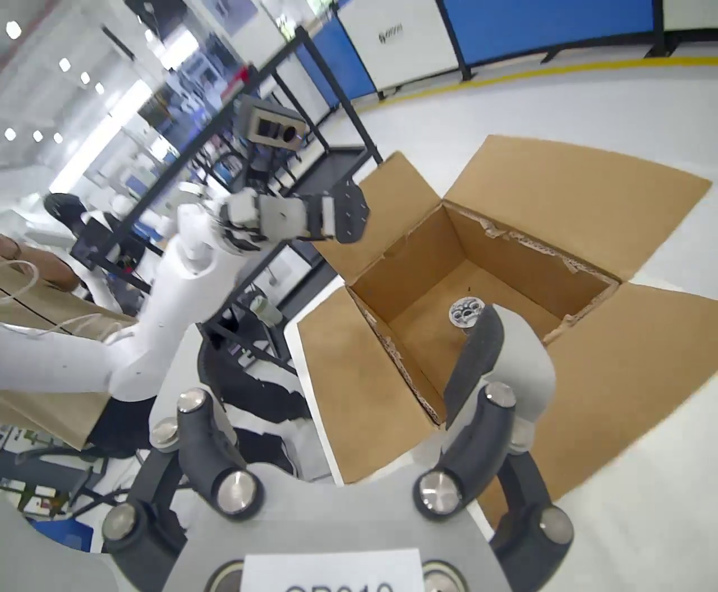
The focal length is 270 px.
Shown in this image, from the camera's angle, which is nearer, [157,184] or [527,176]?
[527,176]

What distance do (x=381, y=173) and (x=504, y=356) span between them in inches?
17.64

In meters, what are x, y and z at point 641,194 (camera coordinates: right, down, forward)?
(0.291, -0.099, 0.245)

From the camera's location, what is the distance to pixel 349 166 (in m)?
0.82

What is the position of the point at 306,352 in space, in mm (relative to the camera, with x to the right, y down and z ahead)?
(-74, 98, 442)

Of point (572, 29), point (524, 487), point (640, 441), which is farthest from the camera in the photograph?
point (572, 29)

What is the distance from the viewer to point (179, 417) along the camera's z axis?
0.07 m

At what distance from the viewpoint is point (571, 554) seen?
26.2 cm

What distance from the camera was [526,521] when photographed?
0.06m

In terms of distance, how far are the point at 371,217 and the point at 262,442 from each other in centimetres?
102.2

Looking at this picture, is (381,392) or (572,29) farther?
(572,29)

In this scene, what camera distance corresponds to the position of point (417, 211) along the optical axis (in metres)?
0.49

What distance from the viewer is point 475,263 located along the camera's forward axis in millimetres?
542

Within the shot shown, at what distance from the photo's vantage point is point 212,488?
58 mm

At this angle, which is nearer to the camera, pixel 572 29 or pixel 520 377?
pixel 520 377

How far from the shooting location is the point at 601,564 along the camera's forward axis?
0.24 metres

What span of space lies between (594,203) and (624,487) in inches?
12.33

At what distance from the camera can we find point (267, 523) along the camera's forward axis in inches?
2.06

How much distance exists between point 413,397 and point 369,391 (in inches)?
2.25

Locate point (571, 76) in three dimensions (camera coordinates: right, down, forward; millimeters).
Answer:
(1517, -1497, 1670)

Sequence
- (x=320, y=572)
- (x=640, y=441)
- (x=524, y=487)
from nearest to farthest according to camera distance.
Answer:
(x=320, y=572) < (x=524, y=487) < (x=640, y=441)

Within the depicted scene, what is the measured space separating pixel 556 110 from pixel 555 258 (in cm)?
199.2

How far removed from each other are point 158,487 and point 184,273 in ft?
1.25
